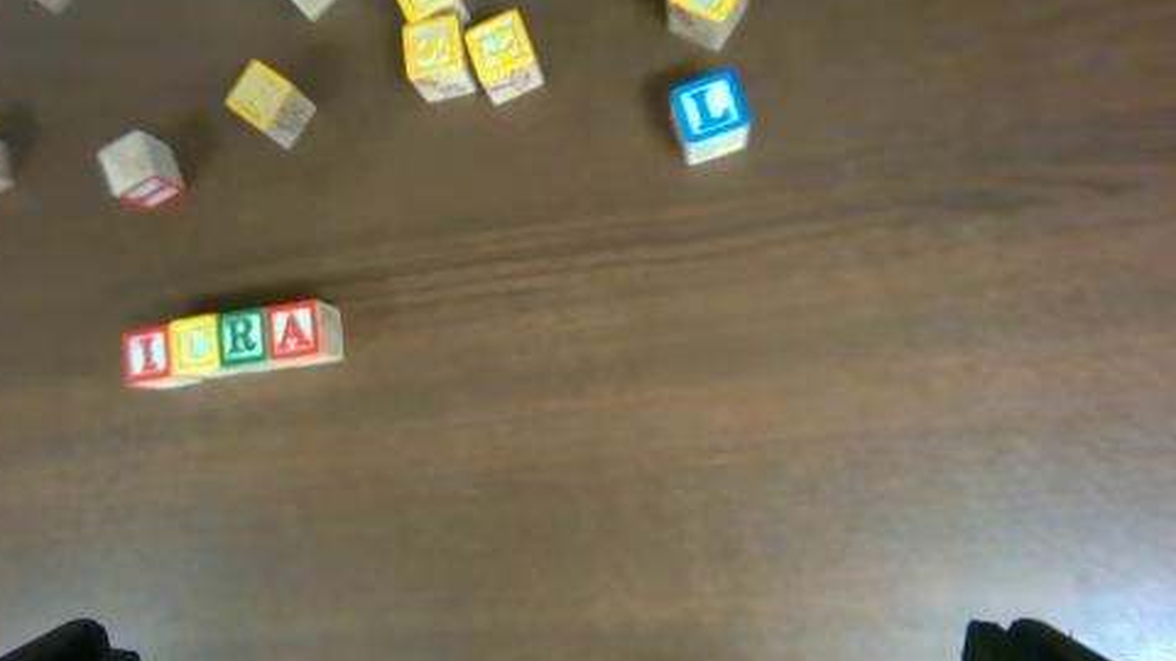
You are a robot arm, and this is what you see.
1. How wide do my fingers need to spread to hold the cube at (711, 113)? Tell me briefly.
The true width of the cube at (711, 113) is 4 centimeters.
